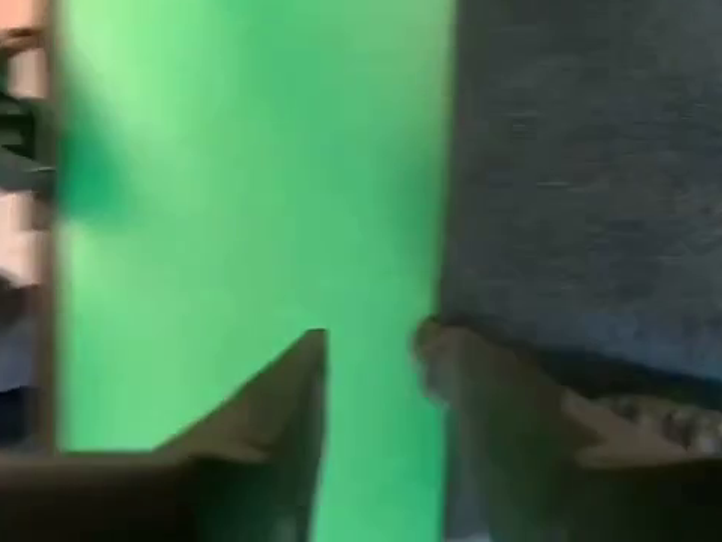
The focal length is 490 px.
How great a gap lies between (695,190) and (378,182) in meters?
0.11

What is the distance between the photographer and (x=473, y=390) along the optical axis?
0.324 ft

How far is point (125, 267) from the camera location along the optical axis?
0.23 meters

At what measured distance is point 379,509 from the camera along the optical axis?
0.548 feet

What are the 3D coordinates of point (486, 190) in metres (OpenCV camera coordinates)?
(0.045, -0.029, 0.178)

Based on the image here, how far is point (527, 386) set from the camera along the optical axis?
7.8 centimetres

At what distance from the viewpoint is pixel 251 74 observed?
0.24 m

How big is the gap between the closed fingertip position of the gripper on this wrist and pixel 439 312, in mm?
68

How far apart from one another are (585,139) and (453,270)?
2.49 inches

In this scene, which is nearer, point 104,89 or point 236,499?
point 236,499

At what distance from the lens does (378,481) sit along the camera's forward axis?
0.557 feet

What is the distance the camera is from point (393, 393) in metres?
0.17

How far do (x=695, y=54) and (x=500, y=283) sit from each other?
96 mm

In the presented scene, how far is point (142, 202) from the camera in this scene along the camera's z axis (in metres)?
0.24

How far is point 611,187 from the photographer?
0.541 ft

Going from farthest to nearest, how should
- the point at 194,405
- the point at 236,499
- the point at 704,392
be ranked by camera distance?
the point at 194,405 → the point at 704,392 → the point at 236,499

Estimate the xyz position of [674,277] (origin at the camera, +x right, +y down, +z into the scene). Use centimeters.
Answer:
(9.7, 0.2, 15.4)

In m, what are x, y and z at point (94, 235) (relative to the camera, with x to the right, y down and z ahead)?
(-0.136, -0.018, 0.243)

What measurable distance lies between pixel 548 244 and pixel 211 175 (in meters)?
0.15

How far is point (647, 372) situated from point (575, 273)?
37mm

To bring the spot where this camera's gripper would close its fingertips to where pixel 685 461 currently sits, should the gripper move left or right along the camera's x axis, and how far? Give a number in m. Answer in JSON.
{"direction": "right", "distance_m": 0.025}

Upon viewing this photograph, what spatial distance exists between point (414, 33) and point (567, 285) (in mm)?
128

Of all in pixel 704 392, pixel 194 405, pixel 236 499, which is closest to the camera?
pixel 236 499

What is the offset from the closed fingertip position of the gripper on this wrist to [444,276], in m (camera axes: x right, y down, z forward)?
(0.023, -0.017, 0.068)

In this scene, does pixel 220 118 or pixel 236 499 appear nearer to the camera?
pixel 236 499

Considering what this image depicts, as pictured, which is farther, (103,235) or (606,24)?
(103,235)

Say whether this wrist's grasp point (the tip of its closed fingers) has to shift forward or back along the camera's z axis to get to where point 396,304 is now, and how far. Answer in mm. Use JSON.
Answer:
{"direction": "forward", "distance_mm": 73}
